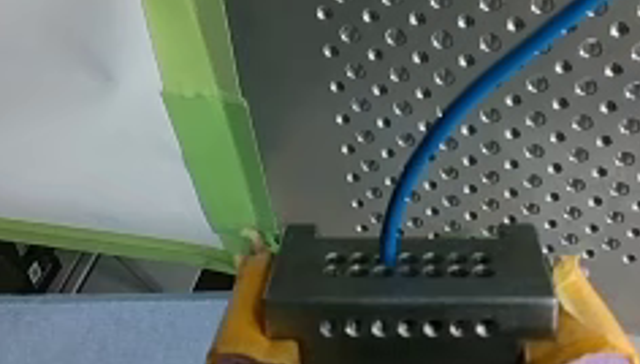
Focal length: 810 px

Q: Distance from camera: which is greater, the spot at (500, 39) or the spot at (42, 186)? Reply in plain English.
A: The spot at (42, 186), I'd say.
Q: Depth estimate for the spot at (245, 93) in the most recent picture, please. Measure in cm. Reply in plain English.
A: Close to 39 cm.
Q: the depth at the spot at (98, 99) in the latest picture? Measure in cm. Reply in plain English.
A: That's 43 cm.
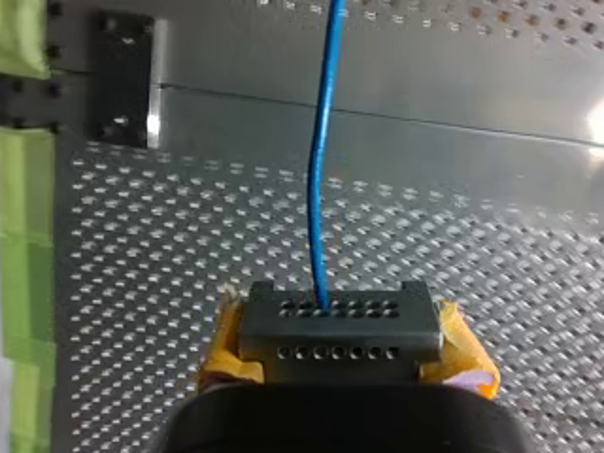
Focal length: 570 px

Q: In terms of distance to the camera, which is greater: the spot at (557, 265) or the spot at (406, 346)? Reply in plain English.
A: The spot at (557, 265) is the farther one.
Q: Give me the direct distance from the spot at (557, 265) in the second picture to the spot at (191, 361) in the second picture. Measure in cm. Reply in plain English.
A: approx 32 cm
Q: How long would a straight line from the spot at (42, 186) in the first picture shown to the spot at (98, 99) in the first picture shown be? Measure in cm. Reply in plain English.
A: 10 cm
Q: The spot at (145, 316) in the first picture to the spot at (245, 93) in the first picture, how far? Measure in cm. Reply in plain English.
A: Best guess: 20 cm.
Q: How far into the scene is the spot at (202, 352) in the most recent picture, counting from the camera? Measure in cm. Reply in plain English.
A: Somewhere near 51 cm.
